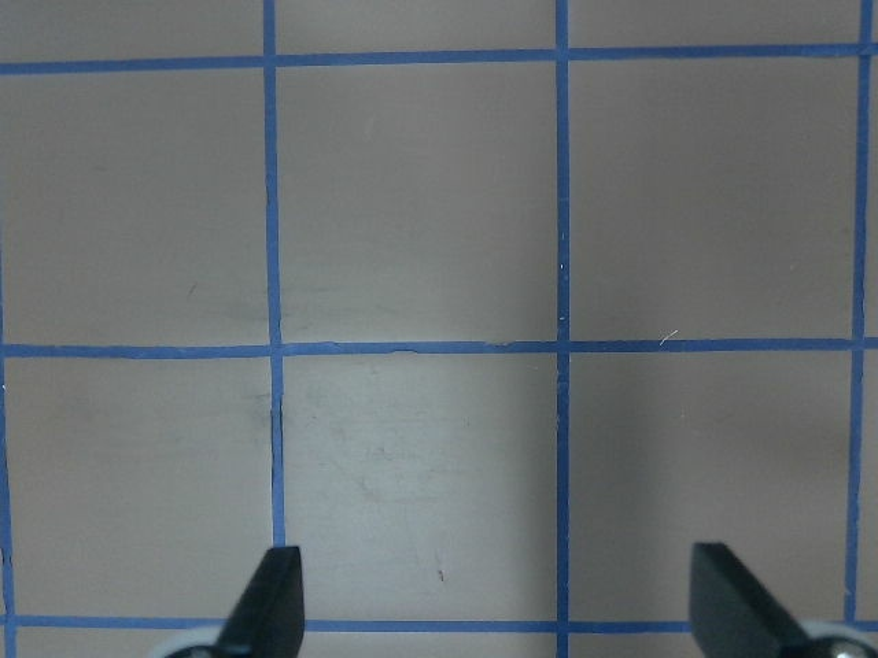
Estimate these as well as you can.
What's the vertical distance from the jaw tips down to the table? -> The tool tip's height over the table is 37.0 cm.
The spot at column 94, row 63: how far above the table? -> The spot at column 94, row 63 is 0.0 cm above the table.
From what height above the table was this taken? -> The lens's height over the table is 52.8 cm.
